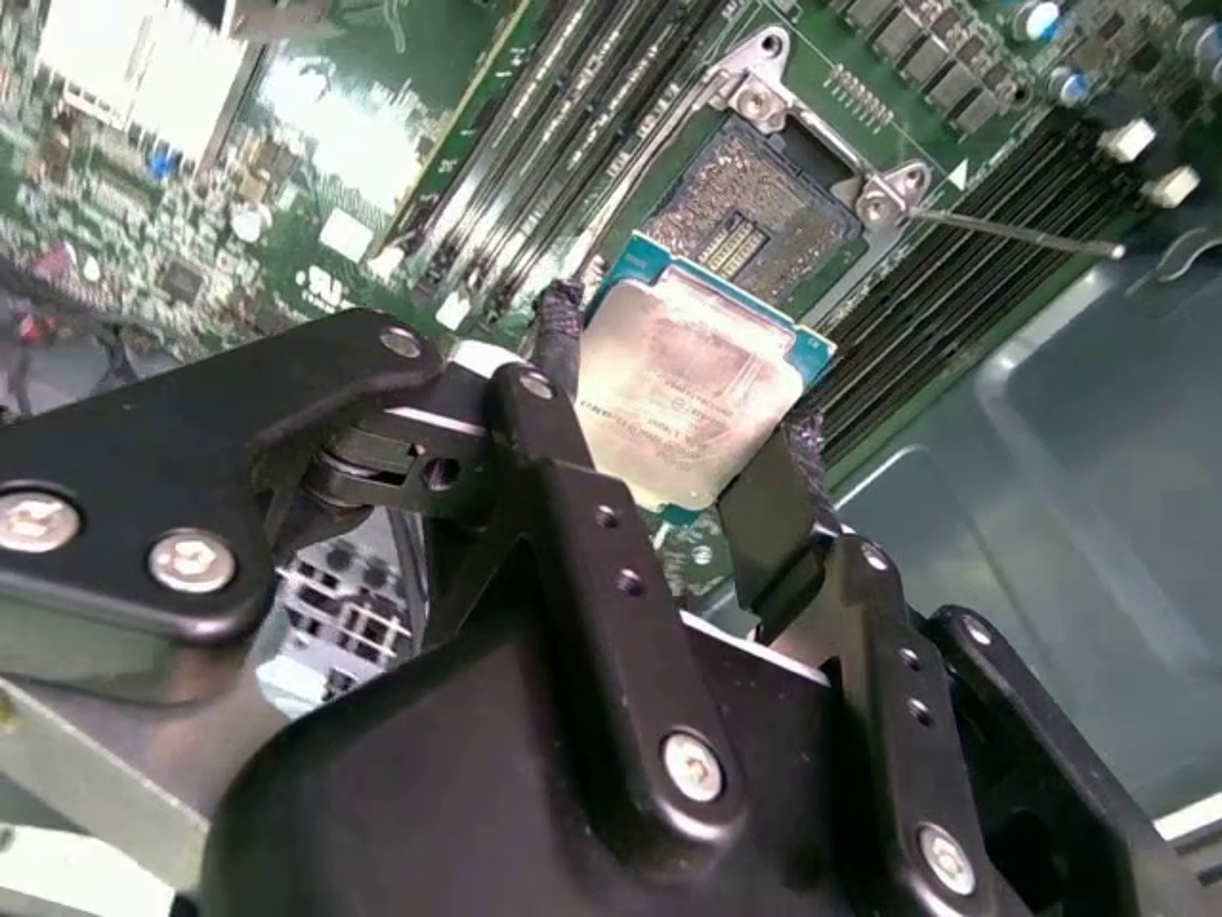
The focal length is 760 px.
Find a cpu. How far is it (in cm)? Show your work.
Position in the image: (697, 392)
Edge pixels: (583, 331), (766, 438)
Size in the image = sqrt((766 - 583)^2 + (438 - 331)^2) = 212 px
Actual size: about 4.2 cm
Distance = focal length * actual size / size in the image = 760 * 4.2 / 212 = 15.1 cm
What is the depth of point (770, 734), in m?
0.081
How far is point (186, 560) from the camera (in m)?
0.060
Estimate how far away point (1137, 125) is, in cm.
18.9
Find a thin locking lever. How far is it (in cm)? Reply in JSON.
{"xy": [1012, 234], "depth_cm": 22.1}
